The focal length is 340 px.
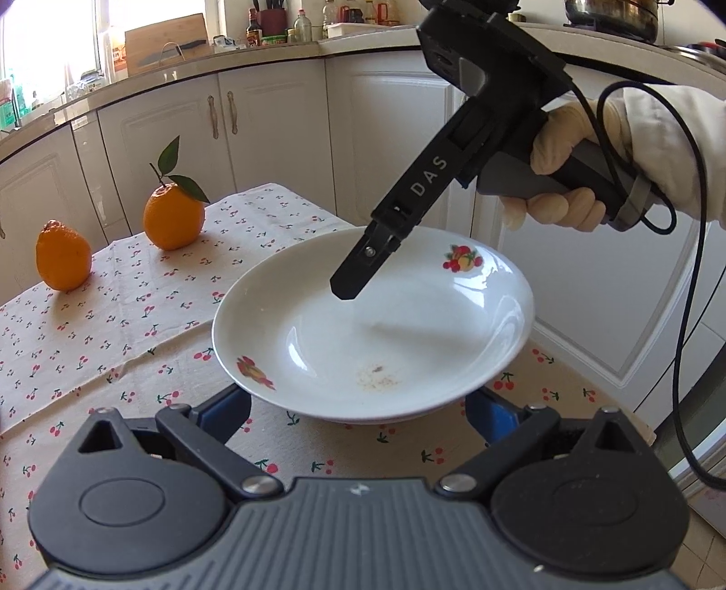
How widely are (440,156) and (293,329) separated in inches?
4.63

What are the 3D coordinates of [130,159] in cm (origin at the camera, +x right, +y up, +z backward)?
(-66.7, 42.5, -74.9)

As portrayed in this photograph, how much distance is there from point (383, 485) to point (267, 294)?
0.153m

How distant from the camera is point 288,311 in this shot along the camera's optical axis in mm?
193

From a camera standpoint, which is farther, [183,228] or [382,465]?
[183,228]

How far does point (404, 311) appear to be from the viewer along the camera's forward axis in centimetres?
19.2

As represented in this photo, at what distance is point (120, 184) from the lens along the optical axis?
0.767 m

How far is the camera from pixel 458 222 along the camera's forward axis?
32.37 inches

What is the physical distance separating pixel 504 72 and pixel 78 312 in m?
0.437

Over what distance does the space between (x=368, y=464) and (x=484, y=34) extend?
0.785 ft

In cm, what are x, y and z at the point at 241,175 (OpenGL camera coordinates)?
(-38.9, 42.4, -100.4)

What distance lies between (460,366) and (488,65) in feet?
0.509

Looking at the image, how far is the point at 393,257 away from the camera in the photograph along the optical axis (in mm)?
224

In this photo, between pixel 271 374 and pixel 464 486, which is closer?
pixel 464 486

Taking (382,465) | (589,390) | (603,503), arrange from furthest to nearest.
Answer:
1. (589,390)
2. (382,465)
3. (603,503)

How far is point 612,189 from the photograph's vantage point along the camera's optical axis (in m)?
0.155

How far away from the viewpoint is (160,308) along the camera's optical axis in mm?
283

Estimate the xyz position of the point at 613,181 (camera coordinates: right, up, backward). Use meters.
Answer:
(0.153, 0.075, -0.152)

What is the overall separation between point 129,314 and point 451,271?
294 mm

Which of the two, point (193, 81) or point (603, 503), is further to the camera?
point (193, 81)

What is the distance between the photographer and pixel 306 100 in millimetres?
987

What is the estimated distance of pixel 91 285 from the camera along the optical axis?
1.059ft

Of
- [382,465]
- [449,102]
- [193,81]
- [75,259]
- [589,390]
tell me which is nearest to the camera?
[382,465]
